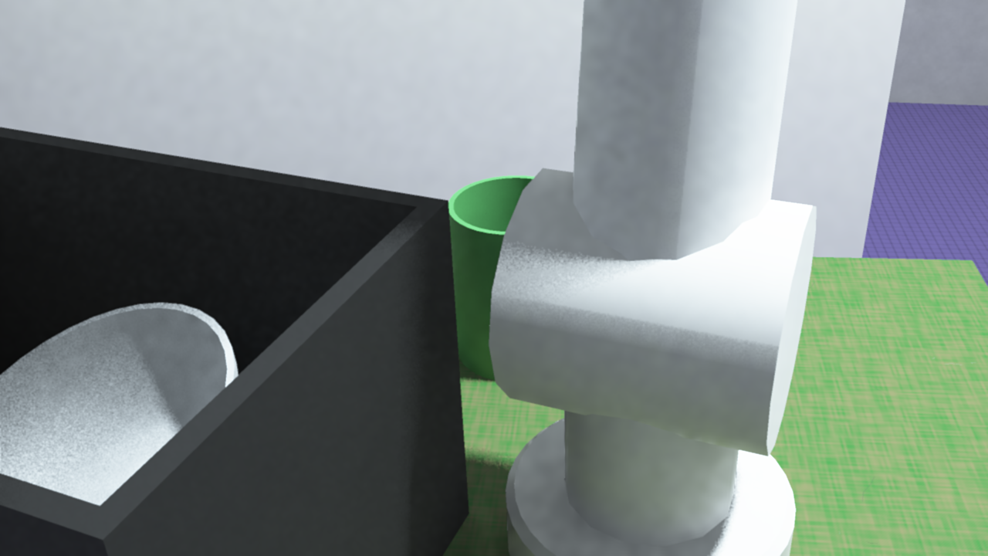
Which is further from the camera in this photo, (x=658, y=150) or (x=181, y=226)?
(x=181, y=226)

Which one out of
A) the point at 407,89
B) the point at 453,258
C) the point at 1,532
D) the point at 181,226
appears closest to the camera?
the point at 1,532

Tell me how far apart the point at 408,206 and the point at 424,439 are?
0.099 meters

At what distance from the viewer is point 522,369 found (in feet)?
1.295

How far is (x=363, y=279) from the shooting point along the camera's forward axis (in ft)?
1.183

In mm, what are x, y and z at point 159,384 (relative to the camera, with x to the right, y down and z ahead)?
(-145, 46, 443)

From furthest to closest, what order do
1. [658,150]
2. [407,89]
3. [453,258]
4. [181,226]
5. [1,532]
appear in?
[407,89]
[453,258]
[181,226]
[658,150]
[1,532]

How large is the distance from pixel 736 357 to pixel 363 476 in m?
0.144

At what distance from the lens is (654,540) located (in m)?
0.428

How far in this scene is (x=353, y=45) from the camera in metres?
0.979

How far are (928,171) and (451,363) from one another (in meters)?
2.595

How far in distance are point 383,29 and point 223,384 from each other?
0.617m

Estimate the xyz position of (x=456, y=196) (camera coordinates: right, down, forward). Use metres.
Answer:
(-0.021, -0.046, 0.580)

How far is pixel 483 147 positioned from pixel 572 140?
0.290ft

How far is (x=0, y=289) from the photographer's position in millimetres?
548

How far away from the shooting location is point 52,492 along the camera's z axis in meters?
0.272

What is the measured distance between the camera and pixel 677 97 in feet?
1.132

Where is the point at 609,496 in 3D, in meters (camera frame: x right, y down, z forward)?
(0.048, 0.091, 0.425)

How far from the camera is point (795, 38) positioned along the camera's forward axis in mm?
929

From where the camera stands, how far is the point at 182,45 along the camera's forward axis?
39.26 inches

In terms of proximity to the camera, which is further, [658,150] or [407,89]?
[407,89]

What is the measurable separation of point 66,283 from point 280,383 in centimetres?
25.5

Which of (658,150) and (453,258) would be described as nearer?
(658,150)
